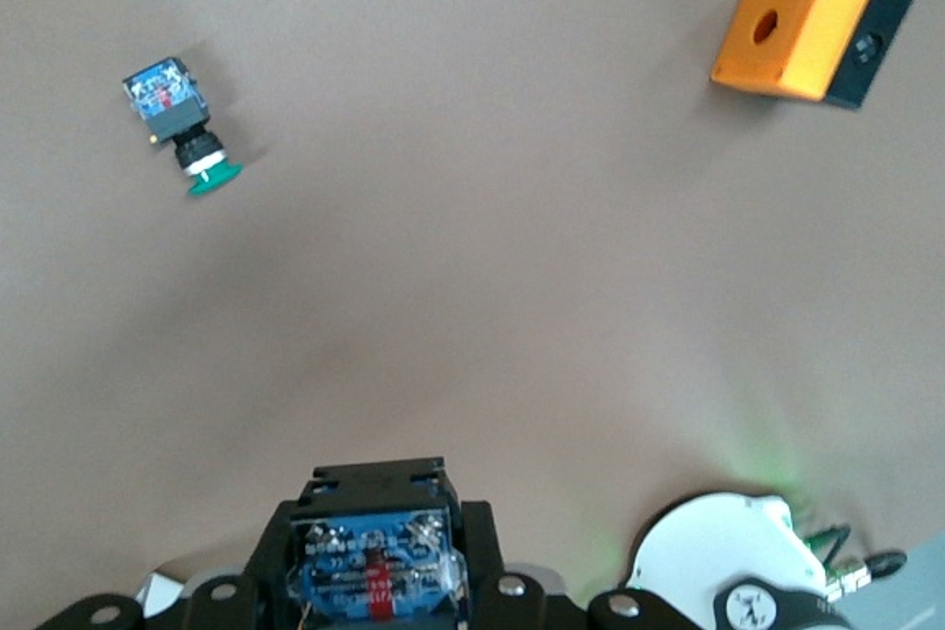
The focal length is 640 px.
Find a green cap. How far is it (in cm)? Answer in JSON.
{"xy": [215, 178], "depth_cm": 39.3}
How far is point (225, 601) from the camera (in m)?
0.113
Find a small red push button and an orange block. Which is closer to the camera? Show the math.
Small red push button: at (374, 558), depth ≈ 13.3 cm
Orange block: at (798, 30), depth ≈ 38.5 cm
Compare the depths: 13.3 < 38.5
Closer: small red push button
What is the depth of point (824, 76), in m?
0.393
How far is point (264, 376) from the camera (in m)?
0.485
